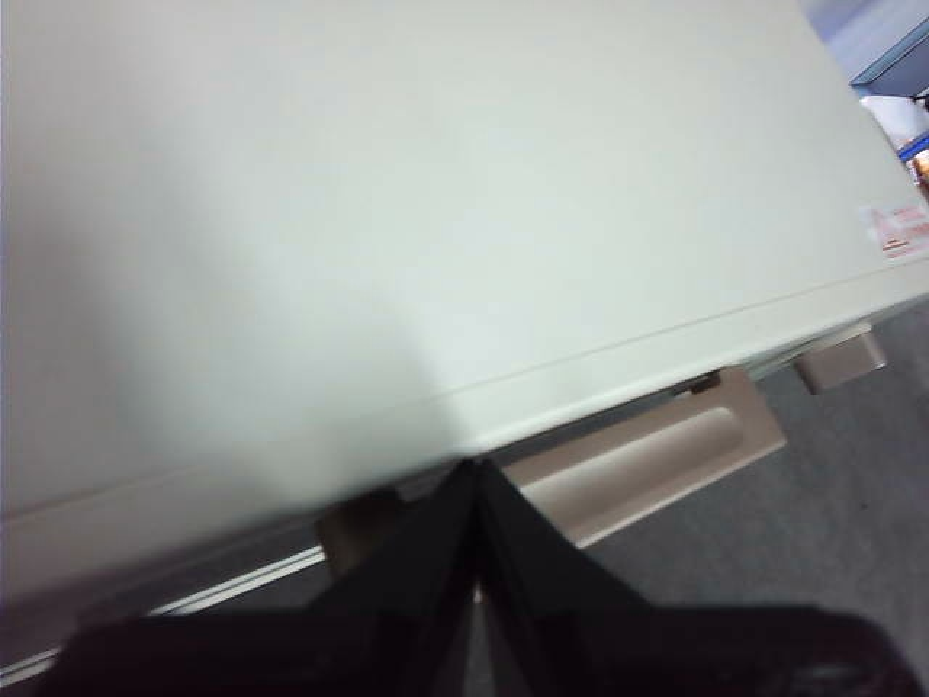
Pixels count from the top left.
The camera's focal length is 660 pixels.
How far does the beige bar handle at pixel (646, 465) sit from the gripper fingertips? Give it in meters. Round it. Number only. 0.06
